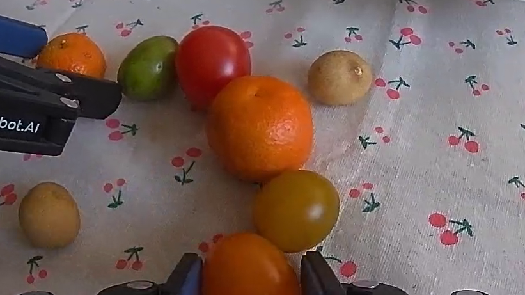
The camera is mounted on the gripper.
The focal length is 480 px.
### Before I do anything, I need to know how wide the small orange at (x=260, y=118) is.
41 mm

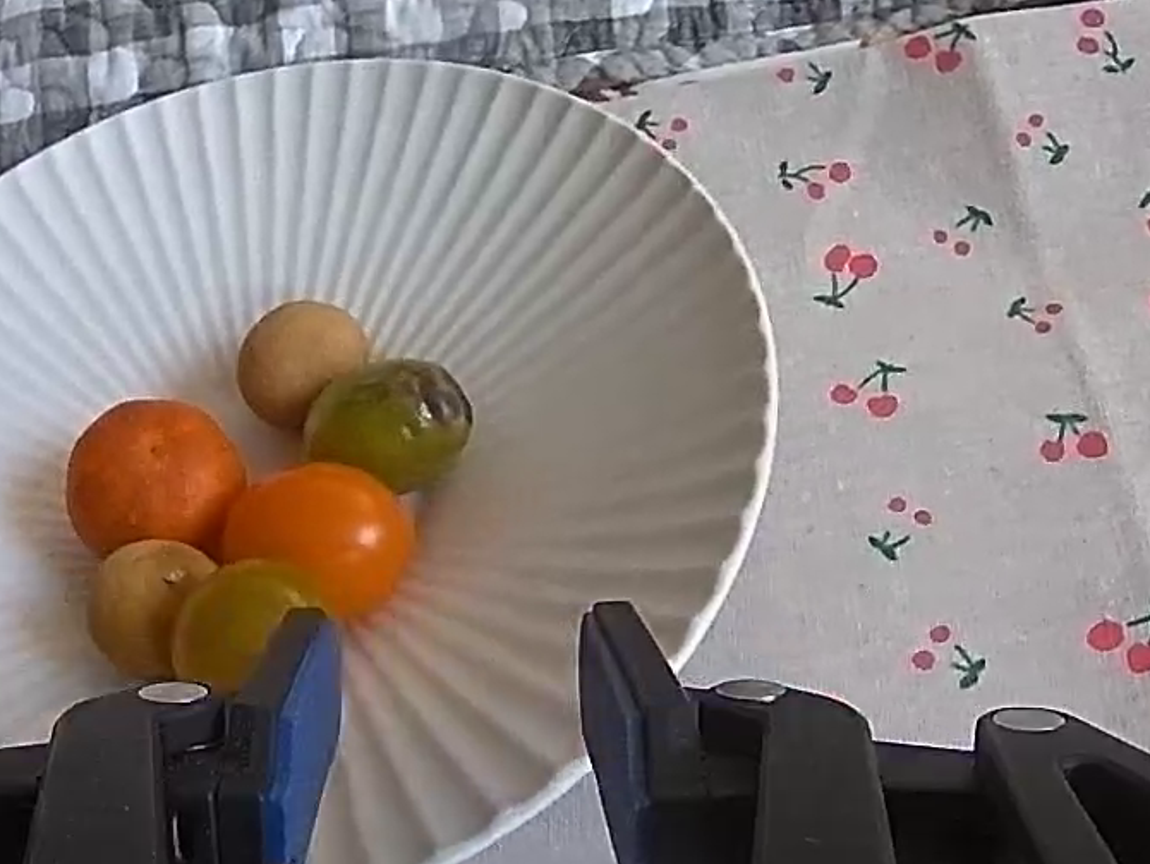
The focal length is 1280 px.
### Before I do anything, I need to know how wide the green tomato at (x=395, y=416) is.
31 mm

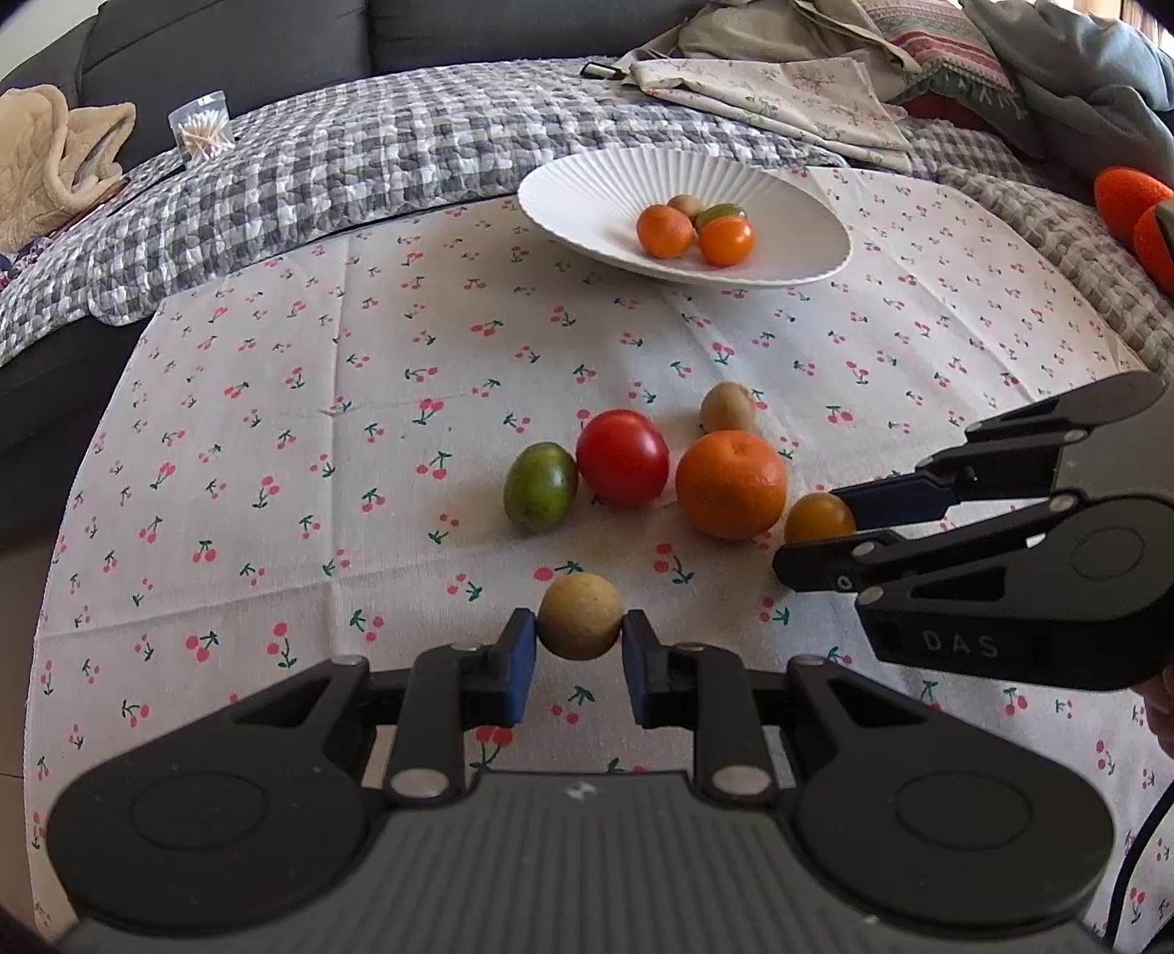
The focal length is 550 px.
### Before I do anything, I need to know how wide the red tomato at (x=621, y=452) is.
36 mm

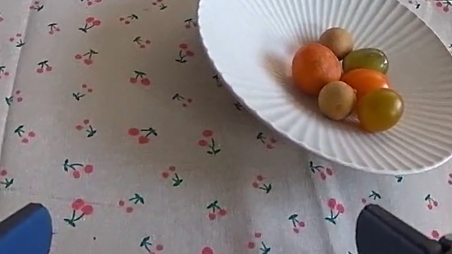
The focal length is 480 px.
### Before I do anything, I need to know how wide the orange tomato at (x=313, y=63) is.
35 mm

